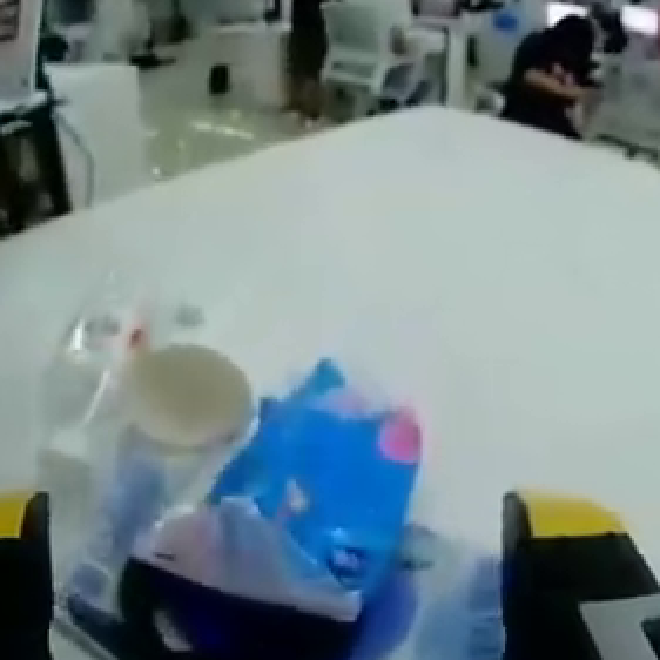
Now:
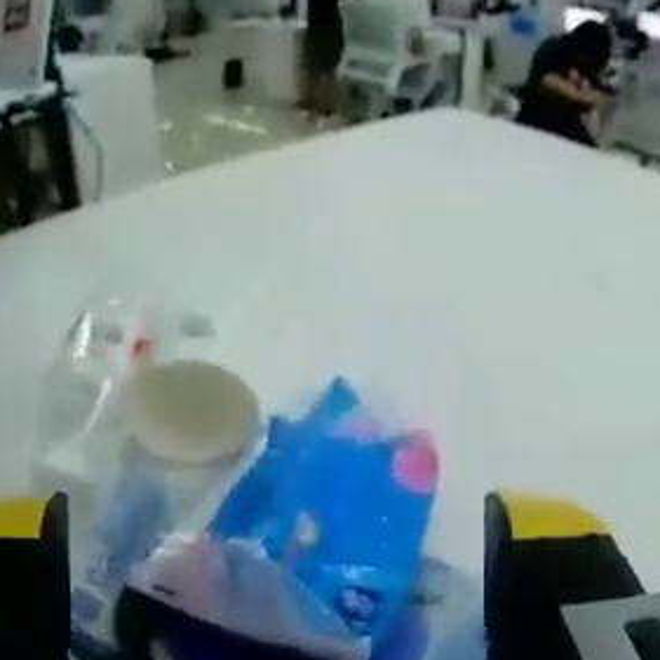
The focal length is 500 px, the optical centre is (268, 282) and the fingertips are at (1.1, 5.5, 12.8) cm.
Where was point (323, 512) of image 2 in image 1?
[312, 482]
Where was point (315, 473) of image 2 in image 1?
[304, 447]
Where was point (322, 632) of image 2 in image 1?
[315, 588]
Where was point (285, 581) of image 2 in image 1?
[279, 542]
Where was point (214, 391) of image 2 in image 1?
[208, 375]
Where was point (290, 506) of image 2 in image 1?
[280, 475]
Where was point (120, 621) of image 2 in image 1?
[125, 593]
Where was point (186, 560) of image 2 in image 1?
[186, 529]
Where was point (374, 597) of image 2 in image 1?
[362, 556]
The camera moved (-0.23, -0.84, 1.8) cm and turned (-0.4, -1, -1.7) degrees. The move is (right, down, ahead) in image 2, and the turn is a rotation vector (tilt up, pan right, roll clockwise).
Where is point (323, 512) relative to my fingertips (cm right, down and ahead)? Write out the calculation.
Same point in image 1: (312, 482)
Lens distortion: too large to triangulate
Depth by eye ≈ 19.8 cm
Right of the camera ≈ 2.4 cm
Down from the camera ≈ 9.9 cm
Offset = (right, down, depth) - fingertips = (2.4, 9.9, 19.8) - (1.1, 5.5, 12.8) = (1.3, 4.4, 7.0) cm
If I closed now, would that point be between the fingertips? no
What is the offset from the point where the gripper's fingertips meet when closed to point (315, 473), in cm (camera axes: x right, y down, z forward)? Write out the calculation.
Same point in image 1: (304, 447)
Lens distortion: too large to triangulate
Depth by eye ≈ 21.6 cm
Right of the camera ≈ 2.1 cm
Down from the camera ≈ 8.7 cm
Offset = (right, down, depth) - fingertips = (2.1, 8.7, 21.6) - (1.1, 5.5, 12.8) = (1.0, 3.2, 8.8) cm
If I closed now, would that point be between the fingertips? no
